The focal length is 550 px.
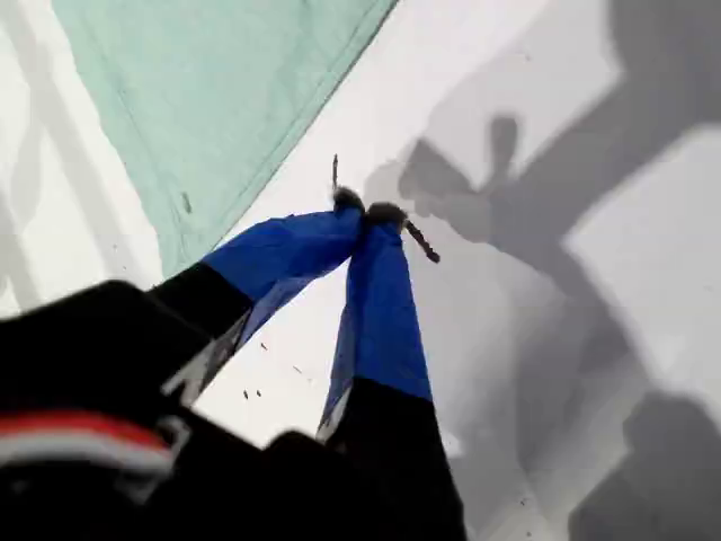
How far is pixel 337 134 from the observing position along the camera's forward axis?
168 mm

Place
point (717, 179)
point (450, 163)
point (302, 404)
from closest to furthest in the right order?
1. point (717, 179)
2. point (450, 163)
3. point (302, 404)

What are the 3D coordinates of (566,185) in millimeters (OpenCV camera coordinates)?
(49, -20, 131)

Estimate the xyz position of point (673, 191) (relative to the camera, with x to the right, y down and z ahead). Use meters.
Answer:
(0.066, -0.017, 0.117)

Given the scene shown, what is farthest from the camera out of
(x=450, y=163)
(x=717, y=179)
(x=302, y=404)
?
(x=302, y=404)

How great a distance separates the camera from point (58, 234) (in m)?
0.325

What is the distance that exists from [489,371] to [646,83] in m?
0.085

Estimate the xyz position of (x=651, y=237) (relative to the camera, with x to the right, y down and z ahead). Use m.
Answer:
(0.065, -0.007, 0.122)

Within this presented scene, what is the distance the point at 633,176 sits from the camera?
0.121m

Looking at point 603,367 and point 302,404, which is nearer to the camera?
point 603,367

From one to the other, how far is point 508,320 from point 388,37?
83mm

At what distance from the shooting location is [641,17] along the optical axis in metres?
0.110

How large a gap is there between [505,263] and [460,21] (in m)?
0.061

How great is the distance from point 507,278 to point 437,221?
0.082 feet

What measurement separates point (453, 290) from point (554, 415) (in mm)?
44

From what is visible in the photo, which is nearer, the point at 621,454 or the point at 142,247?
the point at 621,454

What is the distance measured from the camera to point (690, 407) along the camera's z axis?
12.9 cm

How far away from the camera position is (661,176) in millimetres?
117

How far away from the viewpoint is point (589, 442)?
0.489ft

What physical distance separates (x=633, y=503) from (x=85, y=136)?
27.6 centimetres

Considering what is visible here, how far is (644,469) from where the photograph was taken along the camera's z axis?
14.2 centimetres

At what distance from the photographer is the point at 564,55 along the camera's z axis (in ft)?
0.399
